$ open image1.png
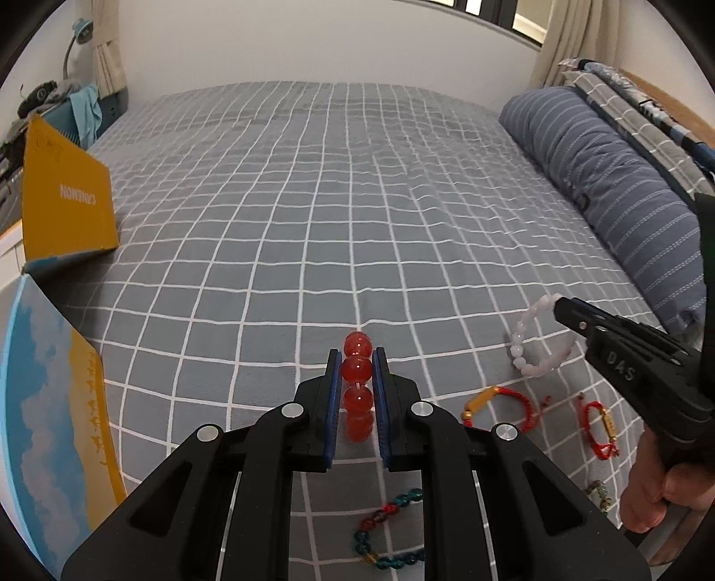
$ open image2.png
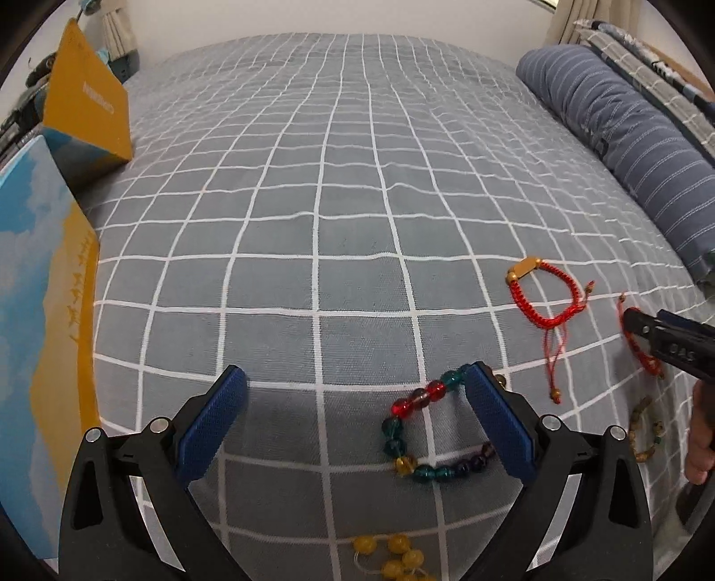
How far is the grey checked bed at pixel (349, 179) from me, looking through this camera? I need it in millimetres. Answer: ~208 mm
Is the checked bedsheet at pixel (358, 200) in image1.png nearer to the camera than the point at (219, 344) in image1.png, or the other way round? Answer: The point at (219, 344) in image1.png
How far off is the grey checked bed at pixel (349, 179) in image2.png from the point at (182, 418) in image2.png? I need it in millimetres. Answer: ~198 mm
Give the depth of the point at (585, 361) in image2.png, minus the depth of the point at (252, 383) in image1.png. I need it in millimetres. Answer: -53 mm
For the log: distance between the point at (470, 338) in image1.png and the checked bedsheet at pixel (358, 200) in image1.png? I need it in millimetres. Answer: ~242 mm
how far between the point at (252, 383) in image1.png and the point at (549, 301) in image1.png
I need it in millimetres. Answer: ~237 mm
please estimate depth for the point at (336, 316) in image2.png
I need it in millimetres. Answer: ~138 mm
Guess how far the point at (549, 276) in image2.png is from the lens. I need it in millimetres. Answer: ~167 mm
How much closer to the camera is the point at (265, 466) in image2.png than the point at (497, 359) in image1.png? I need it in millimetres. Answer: 121 mm
